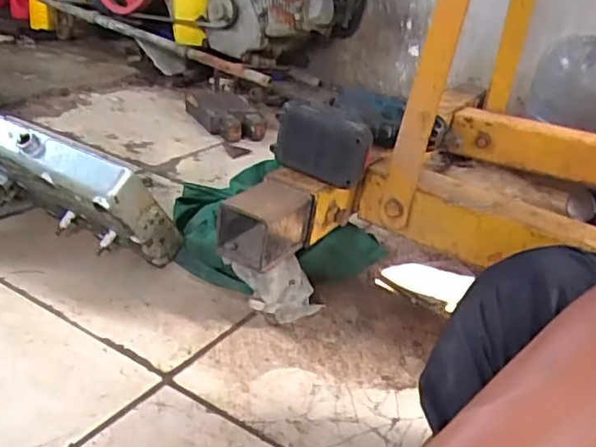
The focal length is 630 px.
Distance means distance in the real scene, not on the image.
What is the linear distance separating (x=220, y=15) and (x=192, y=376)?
1.021m

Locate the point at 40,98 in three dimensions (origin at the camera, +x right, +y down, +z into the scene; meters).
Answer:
(-0.551, -0.267, 1.309)

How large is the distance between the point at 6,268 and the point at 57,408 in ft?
0.838

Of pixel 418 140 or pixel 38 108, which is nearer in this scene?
pixel 418 140

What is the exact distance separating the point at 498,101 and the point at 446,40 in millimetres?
469

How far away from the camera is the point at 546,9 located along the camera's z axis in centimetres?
133.5

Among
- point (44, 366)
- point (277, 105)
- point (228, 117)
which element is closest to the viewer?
point (44, 366)

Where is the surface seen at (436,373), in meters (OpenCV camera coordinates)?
(0.102, 0.111, 0.471)

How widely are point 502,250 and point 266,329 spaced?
11.22 inches

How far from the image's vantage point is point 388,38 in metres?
1.585

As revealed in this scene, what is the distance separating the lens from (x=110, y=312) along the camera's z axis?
0.712 m

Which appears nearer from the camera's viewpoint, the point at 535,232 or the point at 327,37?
the point at 535,232

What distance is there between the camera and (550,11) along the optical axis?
1.340m

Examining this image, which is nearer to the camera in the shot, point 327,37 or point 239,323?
point 239,323

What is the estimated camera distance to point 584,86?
118.9 cm

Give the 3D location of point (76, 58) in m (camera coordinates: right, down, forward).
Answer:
(-0.574, -0.428, 1.592)

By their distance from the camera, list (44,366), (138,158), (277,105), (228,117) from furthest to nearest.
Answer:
(277,105) > (228,117) > (138,158) > (44,366)

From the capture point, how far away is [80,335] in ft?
2.185

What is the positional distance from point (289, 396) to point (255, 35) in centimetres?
105.8

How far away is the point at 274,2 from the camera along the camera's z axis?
145.5cm

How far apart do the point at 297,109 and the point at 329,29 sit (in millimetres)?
893

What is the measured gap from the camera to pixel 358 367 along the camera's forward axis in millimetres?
703

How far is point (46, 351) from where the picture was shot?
0.637 m
